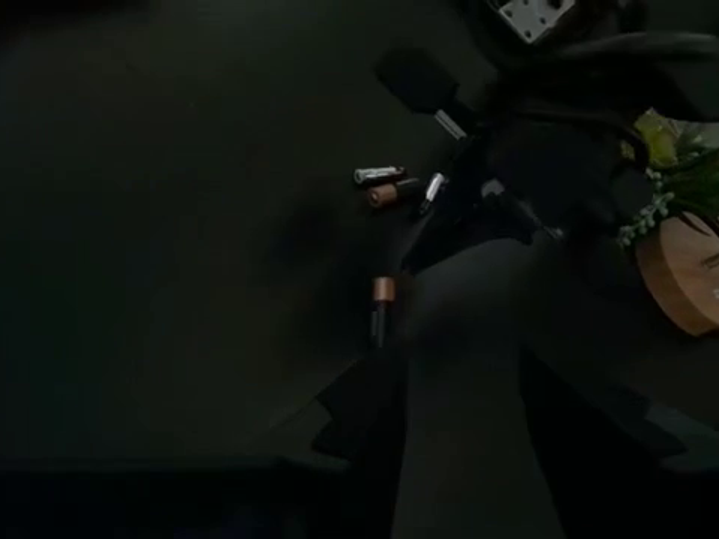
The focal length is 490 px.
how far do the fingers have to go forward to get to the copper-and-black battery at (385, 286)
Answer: about 203 mm
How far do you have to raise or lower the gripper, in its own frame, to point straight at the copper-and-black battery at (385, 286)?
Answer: 62 mm down
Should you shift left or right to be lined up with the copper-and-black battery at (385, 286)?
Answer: left
